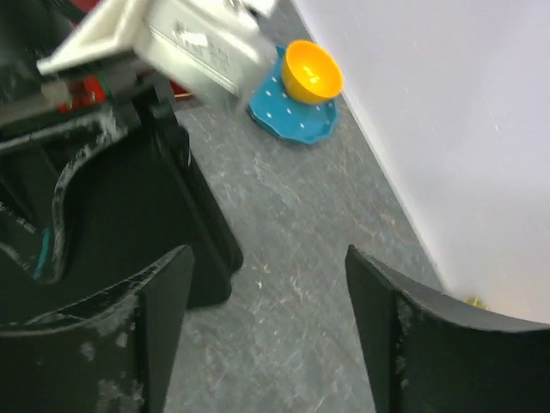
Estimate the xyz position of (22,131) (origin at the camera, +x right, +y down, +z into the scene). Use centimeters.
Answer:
(-9.3, -2.8, 12.3)

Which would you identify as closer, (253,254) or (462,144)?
(253,254)

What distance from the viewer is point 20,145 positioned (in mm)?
126

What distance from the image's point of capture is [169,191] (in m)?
0.158

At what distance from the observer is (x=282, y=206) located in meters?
0.509

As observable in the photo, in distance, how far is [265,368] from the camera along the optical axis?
411 millimetres

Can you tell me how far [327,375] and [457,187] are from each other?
0.392 meters

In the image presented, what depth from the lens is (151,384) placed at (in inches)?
3.95

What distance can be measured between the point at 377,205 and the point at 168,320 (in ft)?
1.812

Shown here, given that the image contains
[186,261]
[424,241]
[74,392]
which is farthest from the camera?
[424,241]

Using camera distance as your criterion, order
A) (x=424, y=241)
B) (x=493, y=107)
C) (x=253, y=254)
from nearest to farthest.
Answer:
(x=253, y=254), (x=493, y=107), (x=424, y=241)

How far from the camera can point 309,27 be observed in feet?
2.327

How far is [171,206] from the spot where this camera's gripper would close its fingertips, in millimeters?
53

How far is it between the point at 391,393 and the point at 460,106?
575 mm

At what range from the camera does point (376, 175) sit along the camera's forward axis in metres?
0.646

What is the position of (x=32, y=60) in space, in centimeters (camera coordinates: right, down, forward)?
(-8.0, -4.9, 11.1)

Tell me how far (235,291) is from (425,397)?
36.7 centimetres

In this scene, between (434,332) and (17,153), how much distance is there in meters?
0.169

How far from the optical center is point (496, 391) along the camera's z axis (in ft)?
0.186

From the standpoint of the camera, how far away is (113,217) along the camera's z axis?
0.541 ft

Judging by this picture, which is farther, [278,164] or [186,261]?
[278,164]

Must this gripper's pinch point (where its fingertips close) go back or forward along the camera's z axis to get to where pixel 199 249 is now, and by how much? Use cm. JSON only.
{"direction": "forward", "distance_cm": 2.0}

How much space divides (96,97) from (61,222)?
73 mm

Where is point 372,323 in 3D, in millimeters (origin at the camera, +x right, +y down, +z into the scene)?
(34, 40, 114)

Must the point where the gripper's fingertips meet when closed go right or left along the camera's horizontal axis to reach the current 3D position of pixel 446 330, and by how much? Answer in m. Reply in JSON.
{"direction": "right", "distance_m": 0.037}

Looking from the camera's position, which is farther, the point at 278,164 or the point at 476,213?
the point at 476,213

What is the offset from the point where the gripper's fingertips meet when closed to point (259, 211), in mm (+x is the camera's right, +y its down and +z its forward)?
(-18, -15, 338)
